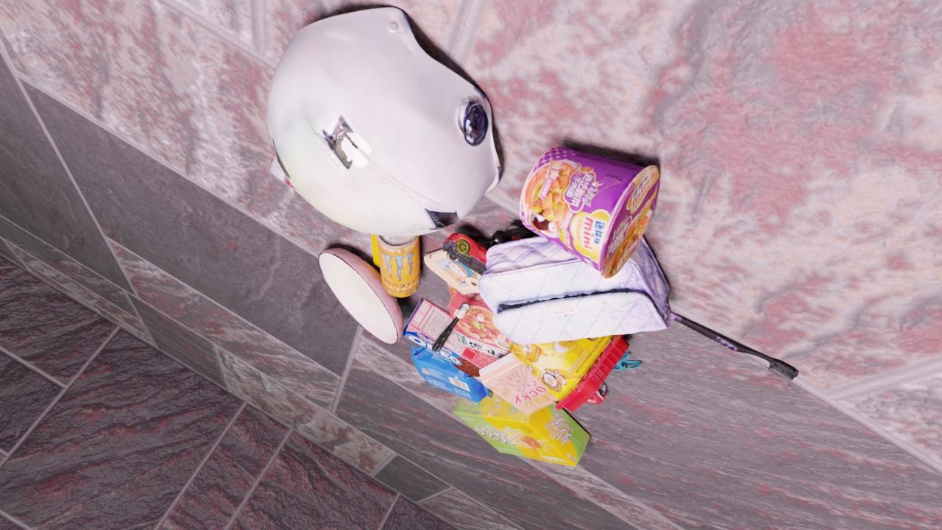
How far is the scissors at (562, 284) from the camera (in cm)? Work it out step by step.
Opposite edges: (481, 295), (664, 276)
Real size across the view ≈ 23.0 cm
Size in the image = √((664 - 481)² + (295 - 276)²) = 184 px
Focal length ≈ 680 px
Depth = focal length · real size / size in the image = 680 · 23.0 / 184 = 85.0 cm
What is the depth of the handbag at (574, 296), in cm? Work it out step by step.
Opposite edges: (480, 295), (664, 277)
Real size across the view ≈ 20.6 cm
Size in the image = √((664 - 480)² + (295 - 277)²) = 185 px
Depth = focal length · real size / size in the image = 680 · 20.6 / 185 = 75.7 cm
